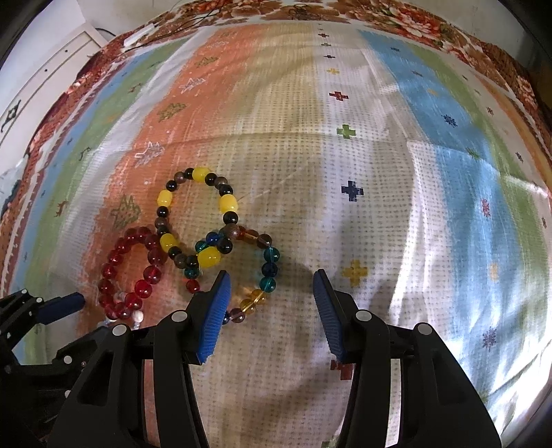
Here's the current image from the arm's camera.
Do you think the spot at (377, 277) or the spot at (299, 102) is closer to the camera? spot at (377, 277)
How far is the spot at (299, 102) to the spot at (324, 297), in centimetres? 17.4
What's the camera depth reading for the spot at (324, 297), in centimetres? 9.6
